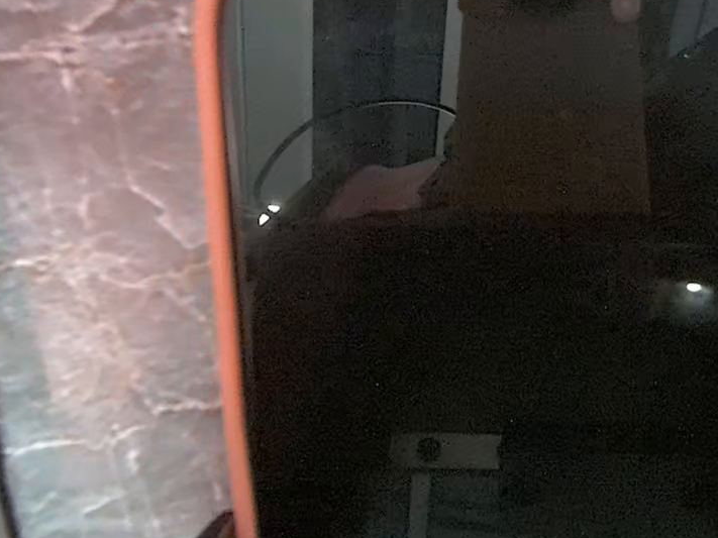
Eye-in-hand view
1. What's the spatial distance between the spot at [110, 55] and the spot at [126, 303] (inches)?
Best guess: 1.4 in.
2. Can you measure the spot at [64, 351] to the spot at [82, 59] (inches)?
I'd say 1.7 in.
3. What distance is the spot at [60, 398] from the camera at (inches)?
4.9 in from the camera.
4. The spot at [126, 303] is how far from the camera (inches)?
Its depth is about 4.6 in.
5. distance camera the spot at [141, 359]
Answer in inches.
About 4.7 in from the camera.
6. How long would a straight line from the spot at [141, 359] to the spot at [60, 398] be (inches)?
It's about 0.6 in.
